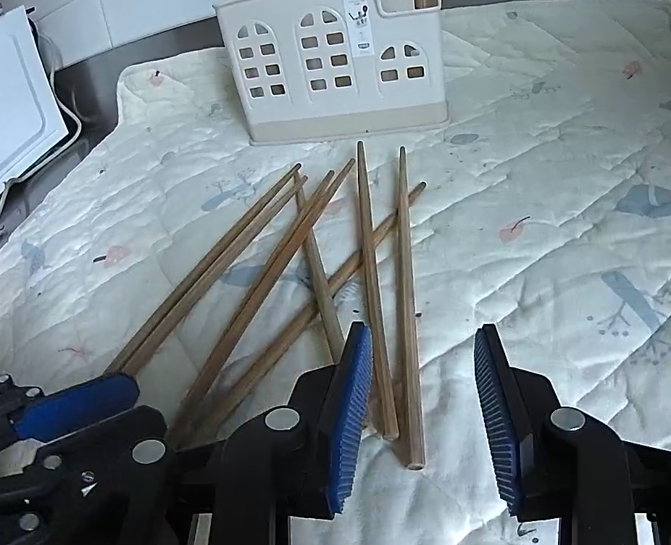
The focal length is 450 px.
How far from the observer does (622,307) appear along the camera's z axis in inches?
7.24

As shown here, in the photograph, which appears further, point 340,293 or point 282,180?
point 282,180

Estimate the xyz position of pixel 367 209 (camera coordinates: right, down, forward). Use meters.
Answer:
(0.020, -0.040, 0.283)

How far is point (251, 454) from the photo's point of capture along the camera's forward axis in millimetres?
75

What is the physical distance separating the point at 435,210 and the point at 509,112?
0.16 m

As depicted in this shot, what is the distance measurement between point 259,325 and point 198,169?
0.732 feet

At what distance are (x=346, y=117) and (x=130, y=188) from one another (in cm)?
22.6

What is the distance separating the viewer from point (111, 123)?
0.66 meters

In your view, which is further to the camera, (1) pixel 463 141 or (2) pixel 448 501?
(1) pixel 463 141

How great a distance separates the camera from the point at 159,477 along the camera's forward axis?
0.07 metres

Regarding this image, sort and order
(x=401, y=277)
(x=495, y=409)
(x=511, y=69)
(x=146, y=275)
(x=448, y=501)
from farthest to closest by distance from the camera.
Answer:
(x=511, y=69), (x=146, y=275), (x=401, y=277), (x=448, y=501), (x=495, y=409)

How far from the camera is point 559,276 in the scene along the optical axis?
0.689 ft

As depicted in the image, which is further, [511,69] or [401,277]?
[511,69]

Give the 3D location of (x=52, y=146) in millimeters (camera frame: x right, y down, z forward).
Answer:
(-477, -185, 607)

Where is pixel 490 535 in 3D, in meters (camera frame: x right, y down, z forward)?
(0.050, 0.096, 0.133)

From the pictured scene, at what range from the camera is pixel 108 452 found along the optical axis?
0.14 metres

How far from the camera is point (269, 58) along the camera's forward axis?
0.35m

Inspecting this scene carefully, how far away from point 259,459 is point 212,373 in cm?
15.7

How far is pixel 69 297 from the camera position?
302mm

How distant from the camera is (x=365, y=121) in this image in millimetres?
372

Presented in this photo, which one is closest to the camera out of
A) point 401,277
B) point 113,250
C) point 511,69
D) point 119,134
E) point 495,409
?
point 495,409

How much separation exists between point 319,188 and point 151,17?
0.47 metres

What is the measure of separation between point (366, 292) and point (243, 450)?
168 millimetres
